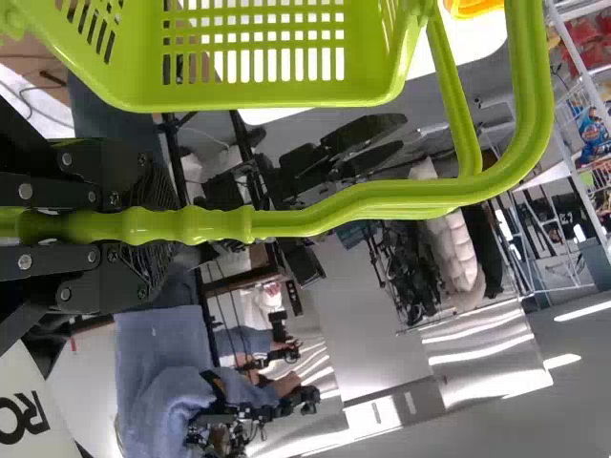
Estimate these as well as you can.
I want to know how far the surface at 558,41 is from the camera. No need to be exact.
Its depth is about 135 centimetres.
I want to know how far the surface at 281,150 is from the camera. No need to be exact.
Its depth is about 272 centimetres.
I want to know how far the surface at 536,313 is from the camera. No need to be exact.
Its depth is about 753 centimetres.
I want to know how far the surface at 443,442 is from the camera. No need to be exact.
Its depth is about 321 centimetres.
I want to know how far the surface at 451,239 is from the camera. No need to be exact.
Its depth is about 310 centimetres.
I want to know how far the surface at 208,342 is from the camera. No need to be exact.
Its depth is about 105 centimetres.
